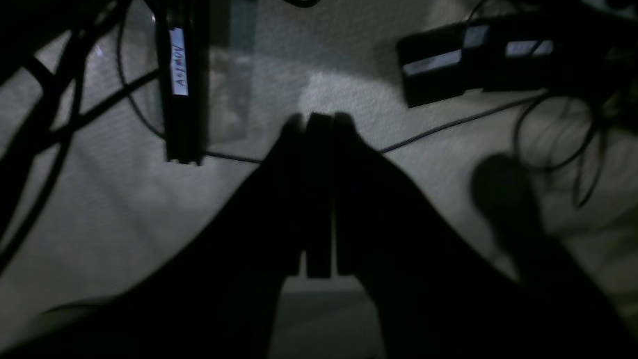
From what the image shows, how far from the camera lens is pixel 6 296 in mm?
786

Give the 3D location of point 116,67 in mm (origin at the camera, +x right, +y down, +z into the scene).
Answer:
(-263, -148, 511)

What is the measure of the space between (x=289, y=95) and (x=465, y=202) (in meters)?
0.405

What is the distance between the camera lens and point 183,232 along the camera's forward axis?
2.268 ft

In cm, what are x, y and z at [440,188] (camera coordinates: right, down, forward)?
(23.3, 1.6, 71.4)

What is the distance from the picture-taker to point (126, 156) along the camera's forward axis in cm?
59.1

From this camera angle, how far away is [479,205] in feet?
2.432

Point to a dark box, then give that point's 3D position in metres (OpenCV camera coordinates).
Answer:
[456, 61], at (0.203, -0.175, 0.544)

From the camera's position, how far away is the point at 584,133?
0.640m

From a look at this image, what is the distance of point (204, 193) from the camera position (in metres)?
0.639

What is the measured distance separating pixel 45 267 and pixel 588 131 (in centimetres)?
101.0

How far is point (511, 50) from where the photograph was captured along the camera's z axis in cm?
53.0

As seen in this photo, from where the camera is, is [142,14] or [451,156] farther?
[451,156]

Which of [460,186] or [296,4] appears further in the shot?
[460,186]

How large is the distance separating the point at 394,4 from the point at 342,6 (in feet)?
0.235

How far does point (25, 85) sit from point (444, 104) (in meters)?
0.591

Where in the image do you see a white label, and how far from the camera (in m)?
(181, 61), 0.483 m

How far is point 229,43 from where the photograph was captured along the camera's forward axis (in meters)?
0.539
